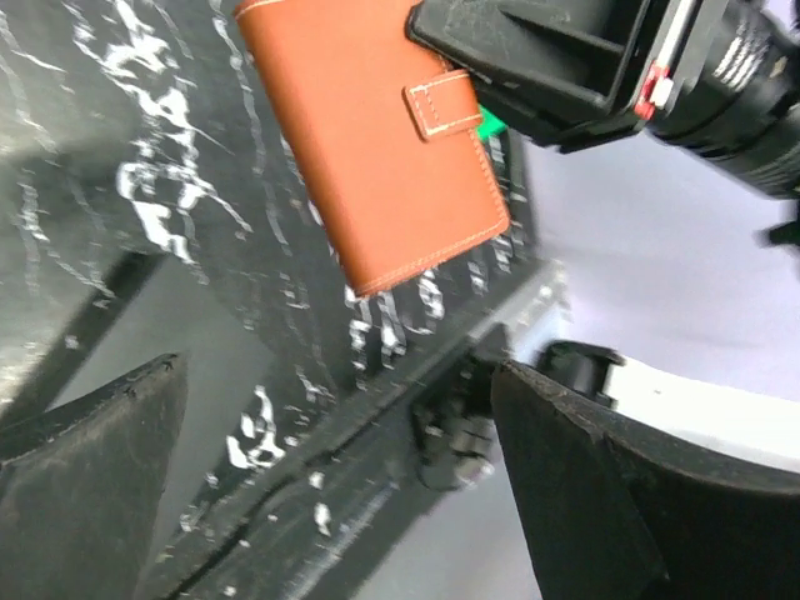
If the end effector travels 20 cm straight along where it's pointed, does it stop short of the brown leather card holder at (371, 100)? no
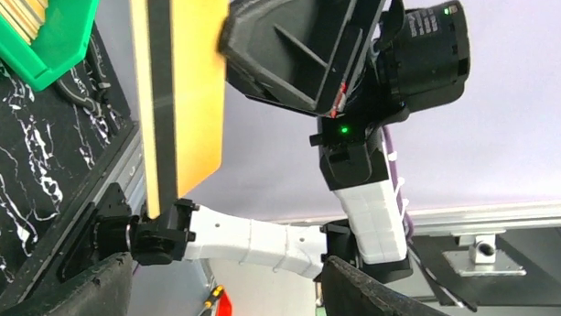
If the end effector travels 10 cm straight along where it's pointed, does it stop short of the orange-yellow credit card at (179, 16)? no
